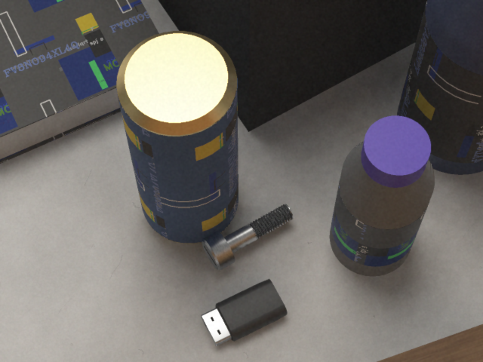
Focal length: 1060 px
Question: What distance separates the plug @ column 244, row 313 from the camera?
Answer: 0.54 metres

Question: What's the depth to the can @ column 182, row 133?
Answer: 0.45 metres

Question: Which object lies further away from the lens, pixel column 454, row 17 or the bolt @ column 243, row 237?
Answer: the bolt @ column 243, row 237

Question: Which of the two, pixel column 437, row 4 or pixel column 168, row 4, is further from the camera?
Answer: pixel column 168, row 4

